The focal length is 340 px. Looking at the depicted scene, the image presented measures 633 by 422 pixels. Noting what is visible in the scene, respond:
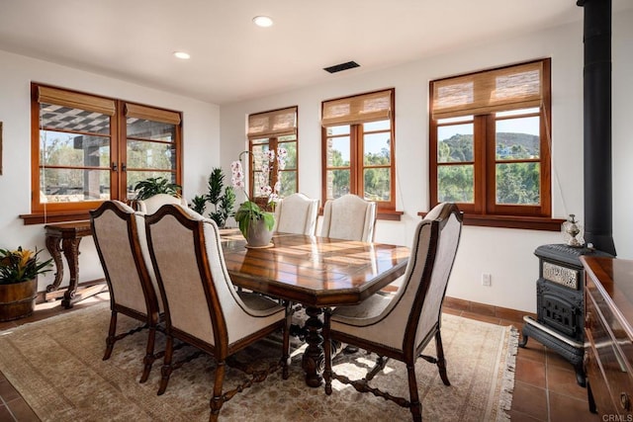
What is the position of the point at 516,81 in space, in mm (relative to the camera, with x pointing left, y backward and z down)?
(-1820, -3053, -1177)

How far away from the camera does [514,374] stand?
2121 millimetres

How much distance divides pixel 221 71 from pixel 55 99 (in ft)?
6.00

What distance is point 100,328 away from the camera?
9.25ft

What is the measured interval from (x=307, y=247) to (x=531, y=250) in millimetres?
2059

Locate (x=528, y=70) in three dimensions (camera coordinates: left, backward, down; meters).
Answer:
(-1.90, -3.00, -1.25)

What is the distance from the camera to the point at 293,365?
222 cm

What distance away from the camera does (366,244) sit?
2666mm

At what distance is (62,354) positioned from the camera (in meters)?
2.38

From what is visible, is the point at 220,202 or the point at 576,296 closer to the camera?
the point at 576,296

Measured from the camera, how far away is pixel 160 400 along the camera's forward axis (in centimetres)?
184

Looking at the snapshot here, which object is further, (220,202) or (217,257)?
(220,202)

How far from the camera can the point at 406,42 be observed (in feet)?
10.4

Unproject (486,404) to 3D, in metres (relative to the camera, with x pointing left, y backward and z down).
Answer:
(-0.91, -1.81, 1.04)

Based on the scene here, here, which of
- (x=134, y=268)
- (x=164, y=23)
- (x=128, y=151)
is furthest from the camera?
(x=128, y=151)

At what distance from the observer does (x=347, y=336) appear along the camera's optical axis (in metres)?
1.78

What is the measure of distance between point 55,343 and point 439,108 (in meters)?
3.95

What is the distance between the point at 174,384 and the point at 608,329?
2118 millimetres

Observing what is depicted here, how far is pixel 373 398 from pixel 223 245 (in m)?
1.57

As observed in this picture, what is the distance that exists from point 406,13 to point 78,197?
405cm

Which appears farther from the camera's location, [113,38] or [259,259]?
[113,38]

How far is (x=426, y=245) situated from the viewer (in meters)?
1.47

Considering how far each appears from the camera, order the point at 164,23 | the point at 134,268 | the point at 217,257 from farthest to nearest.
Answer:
the point at 164,23 → the point at 134,268 → the point at 217,257
